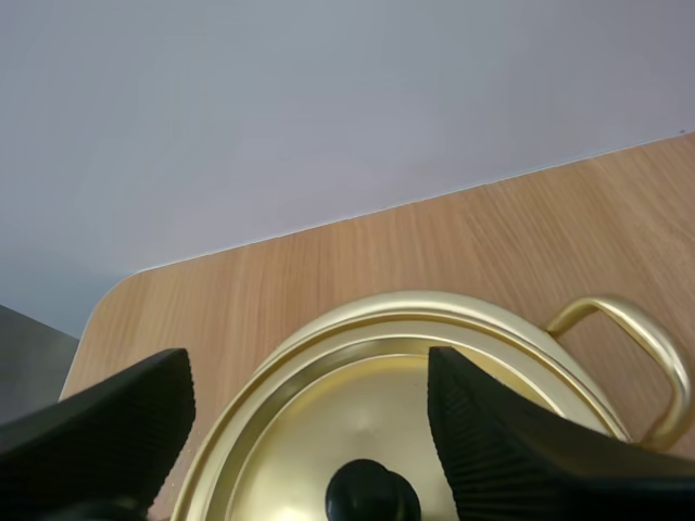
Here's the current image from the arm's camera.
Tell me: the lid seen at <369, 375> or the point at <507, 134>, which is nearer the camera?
lid seen at <369, 375>
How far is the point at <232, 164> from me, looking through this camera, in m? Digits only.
0.283
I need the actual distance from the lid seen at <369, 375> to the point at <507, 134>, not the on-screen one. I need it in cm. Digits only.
18.9
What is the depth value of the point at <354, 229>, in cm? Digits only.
32.5
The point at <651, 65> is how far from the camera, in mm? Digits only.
242
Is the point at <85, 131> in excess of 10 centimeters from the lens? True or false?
true
